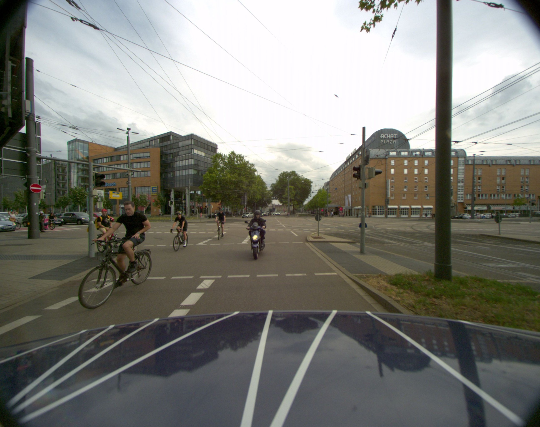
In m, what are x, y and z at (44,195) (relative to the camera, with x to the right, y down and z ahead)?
(-15.24, -1.35, 12.75)

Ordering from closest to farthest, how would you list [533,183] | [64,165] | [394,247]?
1. [394,247]
2. [533,183]
3. [64,165]

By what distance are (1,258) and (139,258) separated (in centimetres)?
764

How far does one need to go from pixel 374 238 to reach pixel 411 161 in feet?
218

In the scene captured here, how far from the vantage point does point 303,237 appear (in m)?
12.4

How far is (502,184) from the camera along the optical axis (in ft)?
205

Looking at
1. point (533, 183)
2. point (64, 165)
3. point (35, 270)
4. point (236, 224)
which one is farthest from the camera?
point (64, 165)

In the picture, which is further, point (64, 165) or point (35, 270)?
point (64, 165)

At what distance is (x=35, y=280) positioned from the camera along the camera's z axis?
4981 mm

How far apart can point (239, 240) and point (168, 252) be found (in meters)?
4.10

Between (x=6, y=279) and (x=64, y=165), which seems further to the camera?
(x=64, y=165)

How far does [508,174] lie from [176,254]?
9970 cm

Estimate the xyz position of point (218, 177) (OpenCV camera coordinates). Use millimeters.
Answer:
(-17070, -12476, 61806)

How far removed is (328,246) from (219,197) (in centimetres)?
5024

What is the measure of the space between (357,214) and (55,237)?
6510 centimetres

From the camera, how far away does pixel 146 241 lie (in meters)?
12.0

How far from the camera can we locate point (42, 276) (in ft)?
17.3

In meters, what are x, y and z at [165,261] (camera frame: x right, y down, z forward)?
(-3.80, 1.68, 6.86)

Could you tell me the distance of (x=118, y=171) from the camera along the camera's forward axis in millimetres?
68034

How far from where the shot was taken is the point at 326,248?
8371 mm

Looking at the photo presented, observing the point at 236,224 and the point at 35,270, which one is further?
the point at 236,224

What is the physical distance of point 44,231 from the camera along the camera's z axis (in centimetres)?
1615

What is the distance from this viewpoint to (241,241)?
1123 cm
